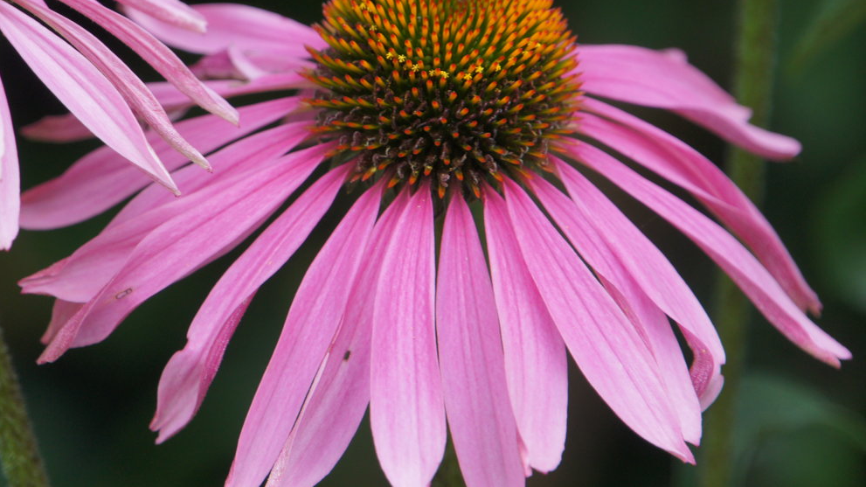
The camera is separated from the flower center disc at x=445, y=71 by 26.4 centimeters.
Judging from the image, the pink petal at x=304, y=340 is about 4.2 centimeters long.
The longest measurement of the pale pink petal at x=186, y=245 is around 4.7 centimeters.
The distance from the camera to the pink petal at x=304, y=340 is 23.5 centimeters.
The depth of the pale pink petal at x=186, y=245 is 24.3 centimeters.
